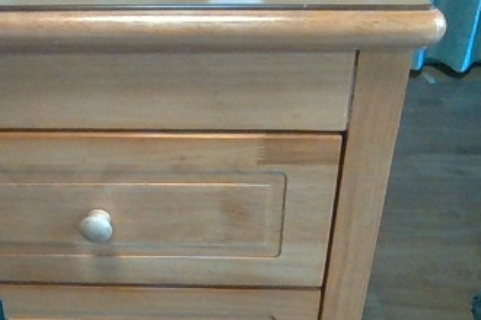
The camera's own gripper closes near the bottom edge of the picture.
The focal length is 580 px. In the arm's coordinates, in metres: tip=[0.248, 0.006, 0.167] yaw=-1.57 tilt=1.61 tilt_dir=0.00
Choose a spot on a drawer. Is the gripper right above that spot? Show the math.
Drawer: at (95, 208)
Spot straight below the gripper: below the image
Gap right in the image ≈ -0.086 m
Gap up in the image ≈ 0.326 m
Image right, in the arm's axes = (cos(yaw), sin(yaw)) = (cos(-1.57), sin(-1.57)) = (0.001, -1.000)
Image up, in the arm's axes = (-sin(yaw), cos(yaw)) = (1.000, 0.001)
Move = gap right · image right + gap up · image up = -0.086 · (0.001, -1.000) + 0.326 · (1.000, 0.001) = (0.326, 0.086) m
Goal = tip + move = (0.248, 0.006) + (0.326, 0.086) = (0.574, 0.092) m
Length of the move = √(0.326² + 0.086²) = 0.337 m
Lined up (within 0.02 m)? 0.337 ≥ 0.02, so no
